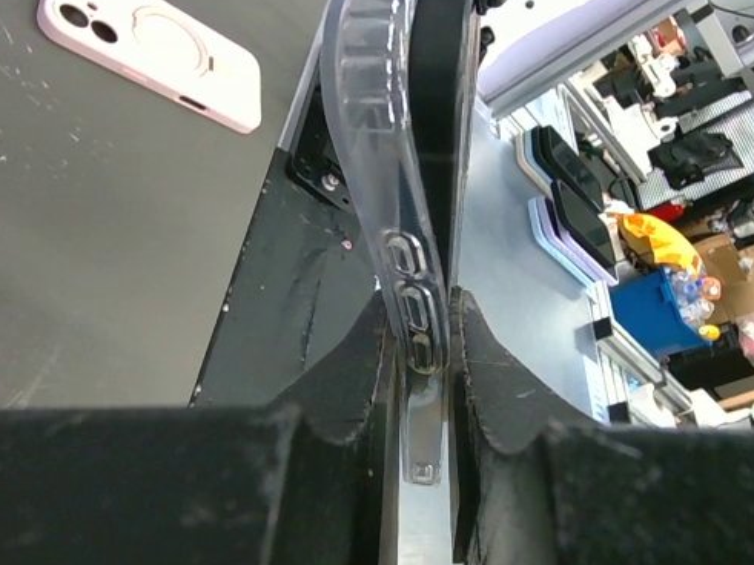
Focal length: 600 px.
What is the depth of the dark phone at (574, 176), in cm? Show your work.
True size: about 15.4 cm
Endpoints: (535, 133), (602, 207)
Size in the image = sqrt((602 - 535)^2 + (207 - 133)^2) = 100 px
Depth = focal length * true size / size in the image = 600 * 15.4 / 100 = 92.4 cm
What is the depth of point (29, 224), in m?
0.284
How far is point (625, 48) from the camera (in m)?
1.343
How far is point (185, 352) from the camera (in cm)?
32.1
